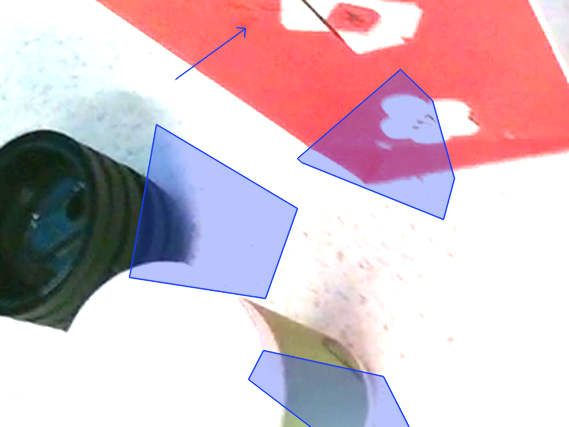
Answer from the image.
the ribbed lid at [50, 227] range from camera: 37.4 centimetres
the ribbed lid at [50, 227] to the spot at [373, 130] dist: 17.8 centimetres
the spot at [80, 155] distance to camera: 34.8 centimetres
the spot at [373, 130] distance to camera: 28.3 centimetres
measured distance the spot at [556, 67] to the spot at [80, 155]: 21.7 centimetres
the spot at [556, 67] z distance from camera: 22.9 centimetres
